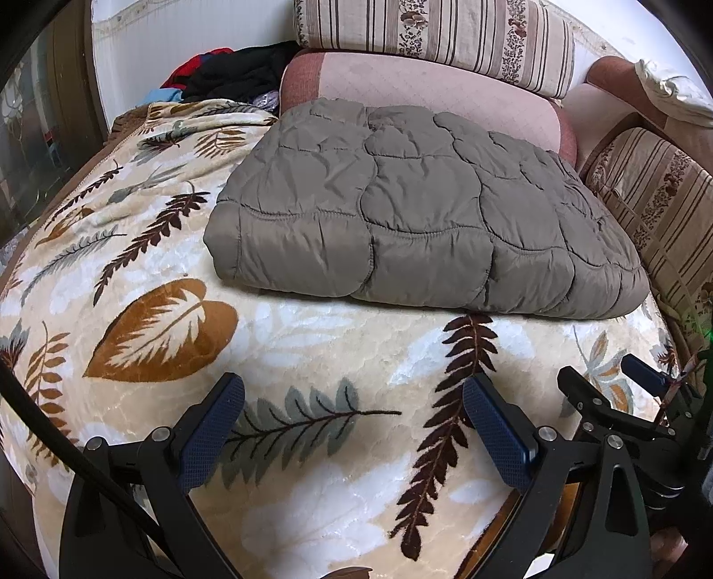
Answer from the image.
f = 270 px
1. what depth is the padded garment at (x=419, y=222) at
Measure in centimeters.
That's 18.6 centimeters.
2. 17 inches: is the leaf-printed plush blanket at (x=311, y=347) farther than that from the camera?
nope
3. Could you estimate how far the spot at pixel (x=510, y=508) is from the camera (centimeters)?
The camera is 13.9 centimeters from the spot at pixel (x=510, y=508).
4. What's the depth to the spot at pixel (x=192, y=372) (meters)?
Close to 0.190 meters.
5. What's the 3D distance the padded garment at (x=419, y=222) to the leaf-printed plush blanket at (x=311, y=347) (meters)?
It comes to 0.129 meters.
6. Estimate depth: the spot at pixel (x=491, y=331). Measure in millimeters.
248 millimeters from the camera.
